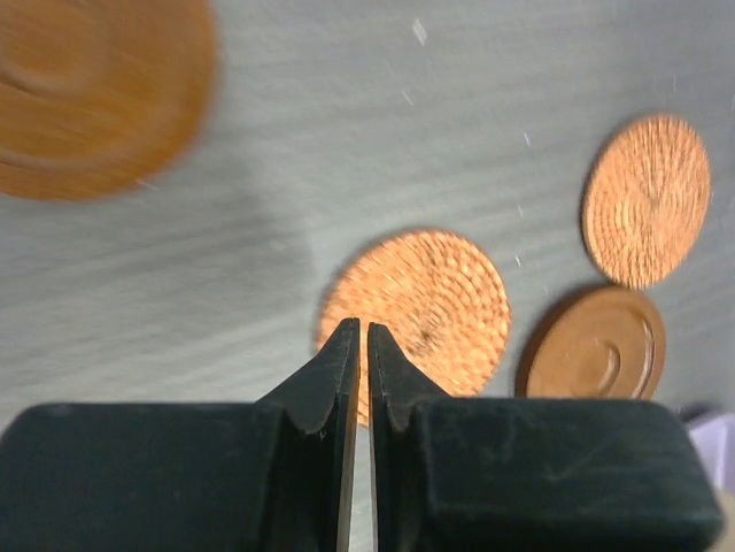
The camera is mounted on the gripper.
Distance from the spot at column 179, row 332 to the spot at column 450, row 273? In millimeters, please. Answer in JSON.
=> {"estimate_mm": 129}
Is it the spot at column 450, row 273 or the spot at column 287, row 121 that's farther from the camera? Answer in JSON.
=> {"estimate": "spot at column 450, row 273"}
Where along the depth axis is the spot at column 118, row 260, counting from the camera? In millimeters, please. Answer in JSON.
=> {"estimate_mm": 176}
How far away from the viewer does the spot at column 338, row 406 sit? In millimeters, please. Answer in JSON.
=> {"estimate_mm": 82}
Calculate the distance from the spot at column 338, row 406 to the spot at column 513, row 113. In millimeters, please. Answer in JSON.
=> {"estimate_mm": 192}
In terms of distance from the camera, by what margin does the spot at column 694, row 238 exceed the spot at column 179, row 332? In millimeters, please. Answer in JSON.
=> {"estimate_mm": 93}
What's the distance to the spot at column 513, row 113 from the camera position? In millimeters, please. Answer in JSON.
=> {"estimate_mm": 223}
